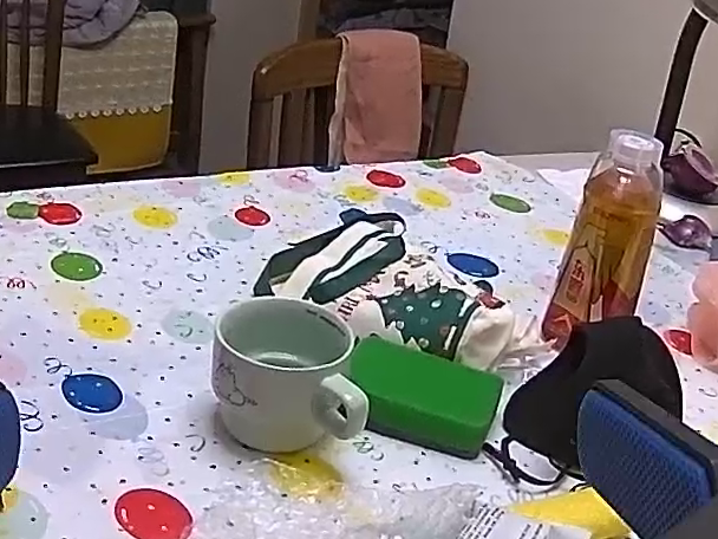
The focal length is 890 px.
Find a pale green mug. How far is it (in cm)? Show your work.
Pixel: (299, 337)
Endpoints: (269, 297), (302, 450)
Span in the image = √((302 − 269)² + (450 − 297)²) = 157 px
Physical span ≈ 10.3 cm
Distance = focal length × physical span ÷ span in the image = 890 × 10.3 ÷ 157 = 58.4 cm
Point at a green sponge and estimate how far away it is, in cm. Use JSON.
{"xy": [430, 401], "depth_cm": 57.1}
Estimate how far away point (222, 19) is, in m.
2.483
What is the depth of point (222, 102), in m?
2.571
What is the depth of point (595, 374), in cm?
55.5
